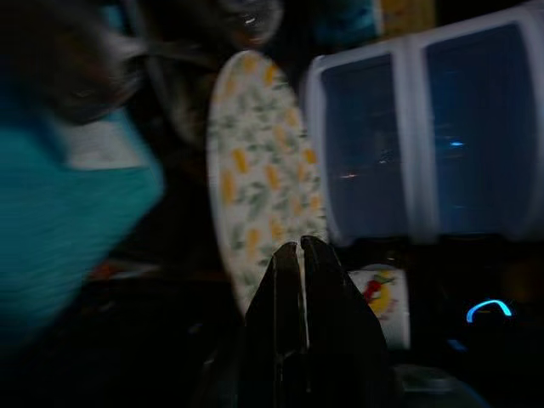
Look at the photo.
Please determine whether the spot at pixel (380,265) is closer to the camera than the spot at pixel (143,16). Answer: Nope
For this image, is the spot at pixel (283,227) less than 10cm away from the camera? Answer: Nope
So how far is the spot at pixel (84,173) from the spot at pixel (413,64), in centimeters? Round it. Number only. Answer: 34
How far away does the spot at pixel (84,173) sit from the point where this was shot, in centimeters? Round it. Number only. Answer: 11
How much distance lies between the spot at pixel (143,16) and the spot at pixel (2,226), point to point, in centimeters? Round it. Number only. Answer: 11
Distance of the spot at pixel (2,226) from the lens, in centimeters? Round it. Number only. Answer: 9
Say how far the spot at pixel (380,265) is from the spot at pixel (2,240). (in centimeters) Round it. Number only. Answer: 37
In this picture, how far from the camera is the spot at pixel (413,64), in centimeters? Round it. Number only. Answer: 35
